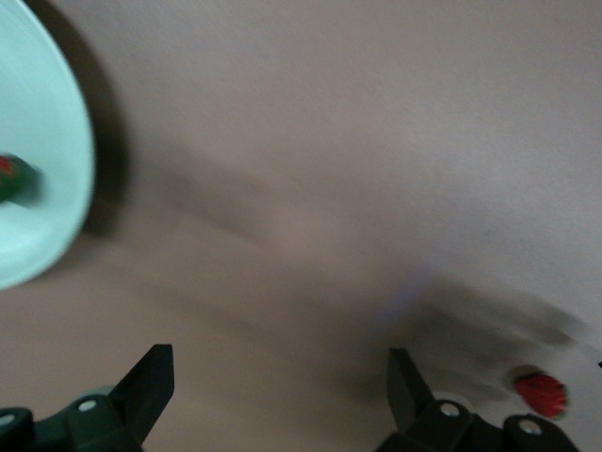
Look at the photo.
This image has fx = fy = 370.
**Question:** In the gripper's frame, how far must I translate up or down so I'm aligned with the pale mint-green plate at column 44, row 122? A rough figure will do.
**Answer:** 12 centimetres up

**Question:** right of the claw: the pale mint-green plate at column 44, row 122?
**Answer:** no

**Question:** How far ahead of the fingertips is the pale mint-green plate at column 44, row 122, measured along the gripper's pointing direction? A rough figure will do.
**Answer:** ~6 centimetres

